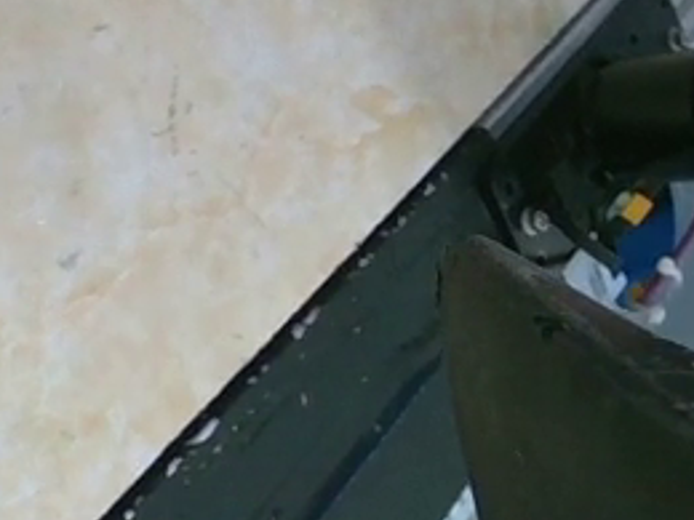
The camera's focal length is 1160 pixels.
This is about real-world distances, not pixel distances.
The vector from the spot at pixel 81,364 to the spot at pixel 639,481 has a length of 30 centimeters.
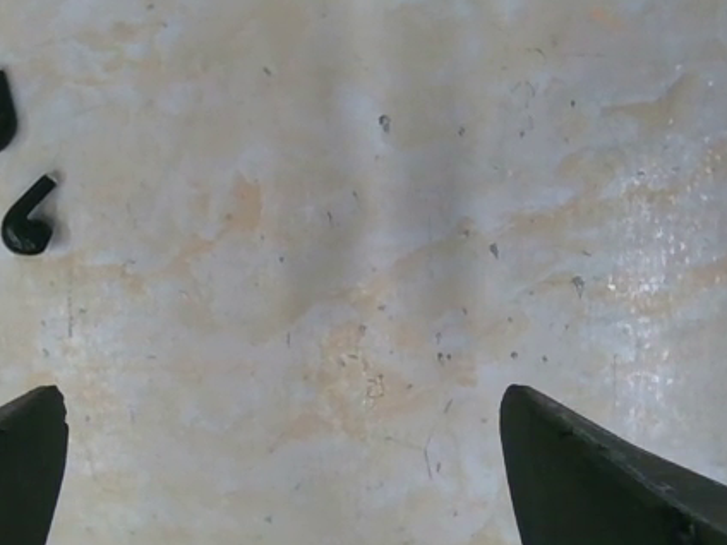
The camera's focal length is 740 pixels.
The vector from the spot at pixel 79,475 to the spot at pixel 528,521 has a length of 22 centimeters.
